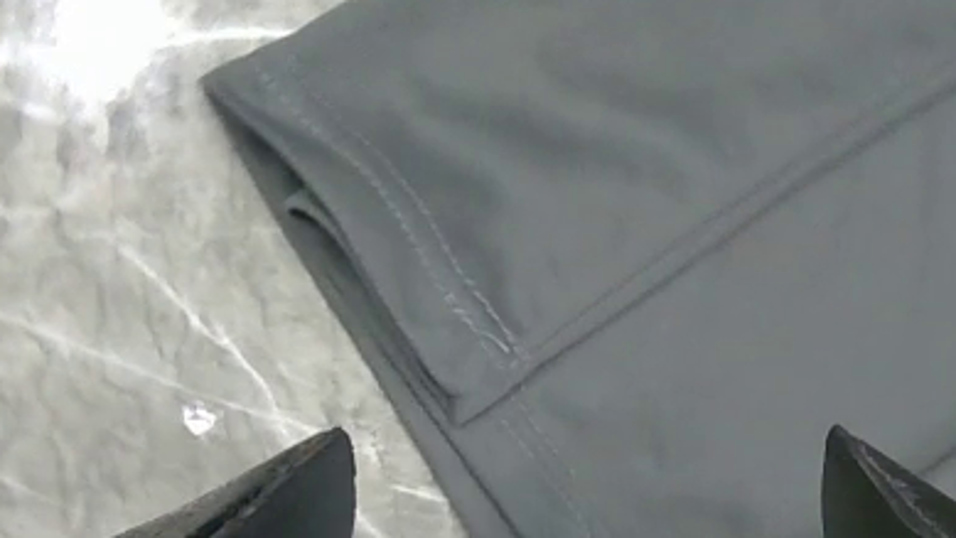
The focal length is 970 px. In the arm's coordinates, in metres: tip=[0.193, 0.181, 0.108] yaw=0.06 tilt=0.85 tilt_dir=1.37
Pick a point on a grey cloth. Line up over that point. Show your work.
Grey cloth: at (927, 109)
Where the gripper would land: (489, 384)
Gap right in the picture: about 0.126 m
Gap up in the picture: about 0.075 m
Picture right, in the arm's axes = (cos(yaw), sin(yaw)) = (cos(0.06), sin(0.06)) = (0.998, 0.060)
Picture up, in the arm's axes = (-sin(yaw), cos(yaw)) = (-0.060, 0.998)
Move = gap right * picture right + gap up * picture up = 0.126 * (0.998, 0.060) + 0.075 * (-0.060, 0.998) = (0.121, 0.082) m
New position = tip + move = (0.193, 0.181) + (0.121, 0.082) = (0.314, 0.263) m
Length of the move = sqrt(0.121^2 + 0.082^2) = 0.146 m
Lined up to begin with (within 0.02 m)? 0.146 >= 0.02, so no
